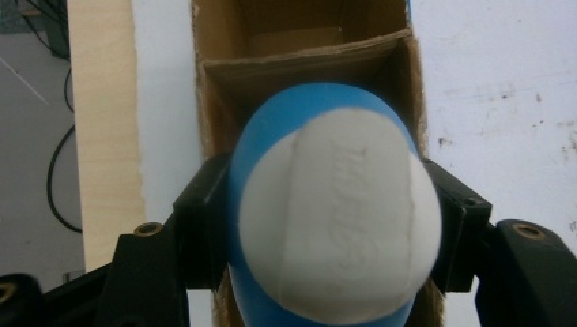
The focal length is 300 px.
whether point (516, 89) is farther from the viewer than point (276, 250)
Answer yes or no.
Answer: yes
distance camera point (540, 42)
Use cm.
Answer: About 28.8 cm.
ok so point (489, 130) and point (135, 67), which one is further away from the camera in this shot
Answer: Farther: point (135, 67)
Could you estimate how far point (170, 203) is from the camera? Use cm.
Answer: Depth: 30.6 cm.
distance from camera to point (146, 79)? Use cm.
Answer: Its depth is about 31.7 cm.
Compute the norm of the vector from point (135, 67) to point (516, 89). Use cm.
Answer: Around 39.7 cm, point to point.
